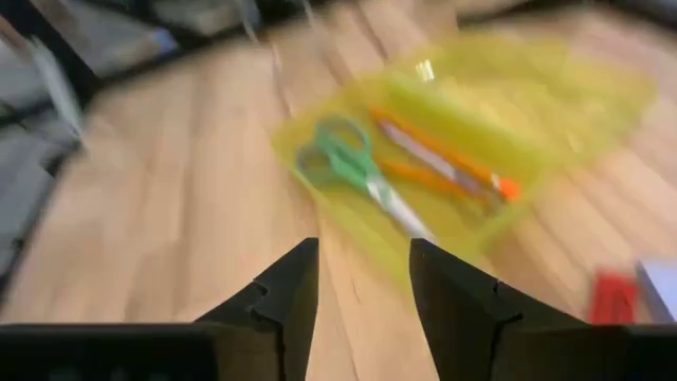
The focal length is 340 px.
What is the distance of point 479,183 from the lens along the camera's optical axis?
0.29 metres

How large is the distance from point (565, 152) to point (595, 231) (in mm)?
81

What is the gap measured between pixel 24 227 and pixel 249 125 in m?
0.29

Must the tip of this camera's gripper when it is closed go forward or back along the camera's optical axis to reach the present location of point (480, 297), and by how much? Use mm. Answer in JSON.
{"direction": "back", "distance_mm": 41}

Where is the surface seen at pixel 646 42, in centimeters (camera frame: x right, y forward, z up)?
(32.6, 35.6, 15.7)

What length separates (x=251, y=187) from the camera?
358 mm

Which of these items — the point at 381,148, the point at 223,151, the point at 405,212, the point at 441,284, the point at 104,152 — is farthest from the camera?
the point at 104,152

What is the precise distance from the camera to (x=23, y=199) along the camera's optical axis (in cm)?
44.9

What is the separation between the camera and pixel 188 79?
56.8 cm

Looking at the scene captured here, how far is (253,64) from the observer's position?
1.790 ft

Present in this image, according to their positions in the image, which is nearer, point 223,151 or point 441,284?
point 441,284

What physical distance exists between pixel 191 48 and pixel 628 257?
68.0 centimetres

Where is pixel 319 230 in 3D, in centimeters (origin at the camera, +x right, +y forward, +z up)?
(-1.5, 30.3, -3.3)

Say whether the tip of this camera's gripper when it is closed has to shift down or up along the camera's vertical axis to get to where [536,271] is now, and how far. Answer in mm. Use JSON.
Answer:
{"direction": "down", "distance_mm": 36}

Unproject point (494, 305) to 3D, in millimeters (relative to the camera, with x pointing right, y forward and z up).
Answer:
(30, 64, -21)

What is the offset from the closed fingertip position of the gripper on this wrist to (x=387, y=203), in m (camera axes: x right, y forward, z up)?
(0.033, 0.183, 0.009)

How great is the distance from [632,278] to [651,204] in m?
0.07

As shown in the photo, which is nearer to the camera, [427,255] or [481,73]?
[427,255]

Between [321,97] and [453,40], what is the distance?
7.21 inches

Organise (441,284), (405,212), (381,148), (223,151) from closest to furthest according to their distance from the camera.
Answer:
1. (441,284)
2. (405,212)
3. (381,148)
4. (223,151)

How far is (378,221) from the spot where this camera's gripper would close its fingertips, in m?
0.19

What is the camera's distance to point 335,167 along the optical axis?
0.33 meters

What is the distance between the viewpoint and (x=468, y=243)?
26.4cm

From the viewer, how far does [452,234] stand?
0.28 meters

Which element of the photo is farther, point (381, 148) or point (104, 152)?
point (104, 152)

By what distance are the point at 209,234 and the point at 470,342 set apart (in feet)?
0.99

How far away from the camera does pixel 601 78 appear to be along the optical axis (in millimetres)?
335
